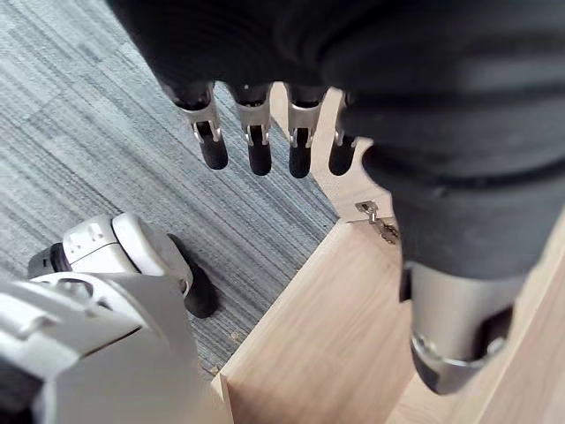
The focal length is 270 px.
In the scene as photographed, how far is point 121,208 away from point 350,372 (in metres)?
0.57

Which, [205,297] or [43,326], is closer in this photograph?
[43,326]

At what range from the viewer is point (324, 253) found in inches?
23.33

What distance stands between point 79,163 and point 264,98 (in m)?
0.53

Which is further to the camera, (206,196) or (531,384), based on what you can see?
(206,196)

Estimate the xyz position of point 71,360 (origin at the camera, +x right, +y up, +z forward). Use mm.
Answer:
(-93, -60, 113)

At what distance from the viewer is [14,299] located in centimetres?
12.9

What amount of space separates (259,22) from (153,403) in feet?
0.55

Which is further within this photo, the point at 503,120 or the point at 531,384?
the point at 531,384

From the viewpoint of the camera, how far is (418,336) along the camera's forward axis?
6.4cm

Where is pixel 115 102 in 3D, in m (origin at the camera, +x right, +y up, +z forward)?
(-0.340, 0.226, 0.520)

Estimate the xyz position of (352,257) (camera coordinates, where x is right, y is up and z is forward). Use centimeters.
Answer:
(13.5, -8.2, 58.5)

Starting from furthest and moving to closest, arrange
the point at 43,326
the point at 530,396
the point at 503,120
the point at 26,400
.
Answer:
the point at 530,396 > the point at 43,326 > the point at 26,400 > the point at 503,120

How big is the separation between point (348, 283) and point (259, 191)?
28.3cm

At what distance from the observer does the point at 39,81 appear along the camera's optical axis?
481 mm

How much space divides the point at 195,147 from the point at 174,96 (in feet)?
1.62

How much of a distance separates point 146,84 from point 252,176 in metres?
0.28

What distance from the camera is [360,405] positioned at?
0.57 metres

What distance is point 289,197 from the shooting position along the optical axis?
625 mm

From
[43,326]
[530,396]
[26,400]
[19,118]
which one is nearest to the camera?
[26,400]

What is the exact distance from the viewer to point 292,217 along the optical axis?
62.4cm

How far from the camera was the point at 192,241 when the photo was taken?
0.55m

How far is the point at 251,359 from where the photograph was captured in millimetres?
517
